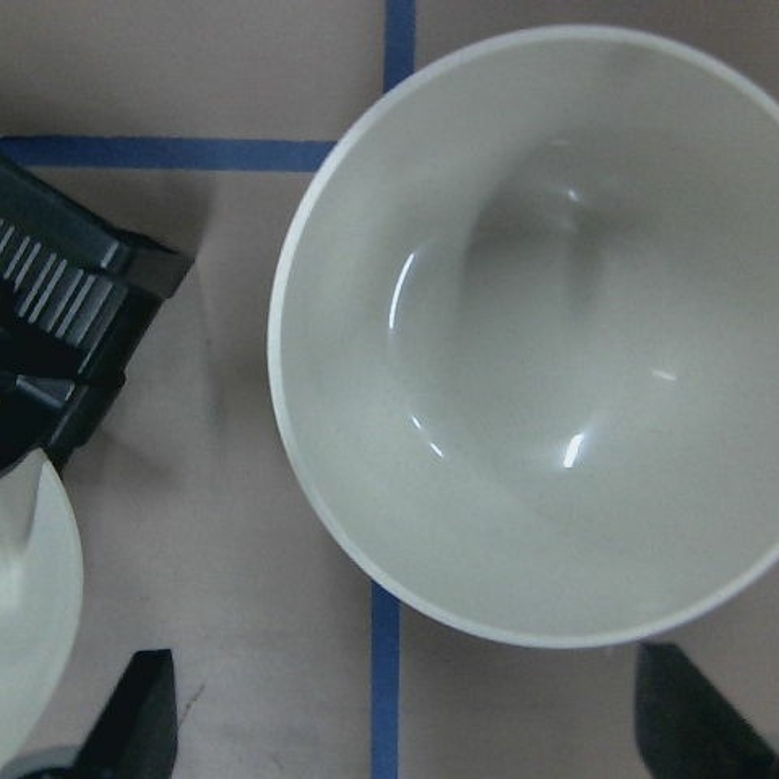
Q: How long is a straight line from the fingertips to the bowl at (562, 309)? No need to be exact. Use a full sentence.
A: The bowl at (562, 309) is located 5 inches from the end effector's fingertips.
